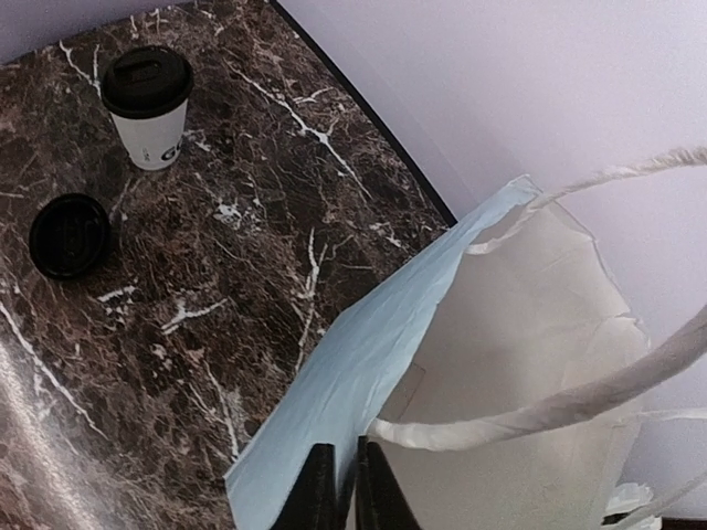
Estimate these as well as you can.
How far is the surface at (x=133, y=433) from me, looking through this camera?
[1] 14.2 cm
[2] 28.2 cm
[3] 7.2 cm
2
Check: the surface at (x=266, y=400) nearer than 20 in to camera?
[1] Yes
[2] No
1
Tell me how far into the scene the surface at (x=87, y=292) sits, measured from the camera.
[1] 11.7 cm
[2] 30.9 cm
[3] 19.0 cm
2
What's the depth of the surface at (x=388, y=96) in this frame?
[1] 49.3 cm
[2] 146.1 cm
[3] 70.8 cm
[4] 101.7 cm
1
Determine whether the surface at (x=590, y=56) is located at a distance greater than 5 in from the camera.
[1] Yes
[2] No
1
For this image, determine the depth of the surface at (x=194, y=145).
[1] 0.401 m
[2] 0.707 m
1
